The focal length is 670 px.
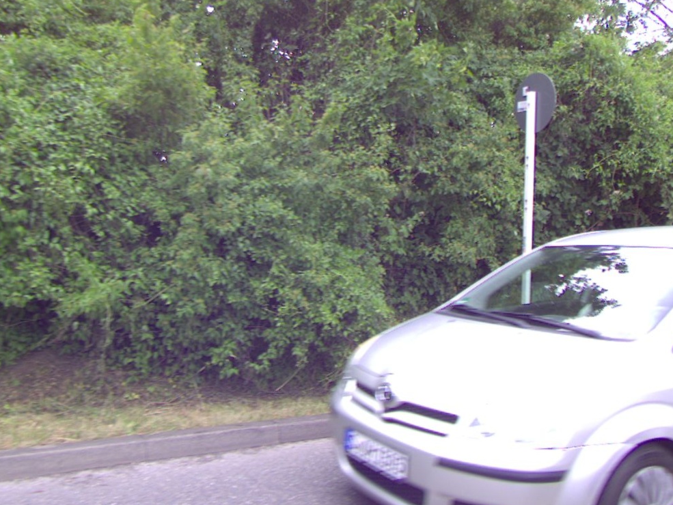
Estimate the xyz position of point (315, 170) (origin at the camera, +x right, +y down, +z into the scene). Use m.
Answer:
(-0.21, -0.75, 6.34)

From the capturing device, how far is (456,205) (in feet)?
28.4

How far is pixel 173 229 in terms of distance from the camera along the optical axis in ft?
19.9

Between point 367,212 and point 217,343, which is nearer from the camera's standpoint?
point 217,343

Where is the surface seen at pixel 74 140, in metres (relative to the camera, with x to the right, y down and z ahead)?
(-2.35, -0.96, 5.82)

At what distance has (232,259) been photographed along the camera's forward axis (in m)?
6.04

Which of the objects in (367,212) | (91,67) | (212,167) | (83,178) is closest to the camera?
(212,167)

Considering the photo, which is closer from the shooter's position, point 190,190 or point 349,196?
point 190,190

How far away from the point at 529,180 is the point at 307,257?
13.4 ft

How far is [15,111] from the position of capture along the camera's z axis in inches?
212

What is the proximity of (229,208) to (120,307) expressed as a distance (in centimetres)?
132

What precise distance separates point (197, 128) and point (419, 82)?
8.35ft

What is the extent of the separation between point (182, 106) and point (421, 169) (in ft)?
11.5

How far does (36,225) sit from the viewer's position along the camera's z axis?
5462mm

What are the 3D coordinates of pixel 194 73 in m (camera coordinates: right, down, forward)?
(-1.36, -1.64, 6.27)

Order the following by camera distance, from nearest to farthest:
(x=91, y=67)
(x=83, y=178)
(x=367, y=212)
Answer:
(x=83, y=178) → (x=91, y=67) → (x=367, y=212)

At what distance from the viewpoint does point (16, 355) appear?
582 centimetres

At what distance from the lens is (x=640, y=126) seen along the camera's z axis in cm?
898

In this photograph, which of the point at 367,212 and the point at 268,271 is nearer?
the point at 268,271

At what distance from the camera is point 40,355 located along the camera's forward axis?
5949mm

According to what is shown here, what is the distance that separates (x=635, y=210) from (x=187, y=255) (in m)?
7.61

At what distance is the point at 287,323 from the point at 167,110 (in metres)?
2.33

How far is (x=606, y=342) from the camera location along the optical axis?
3.62m
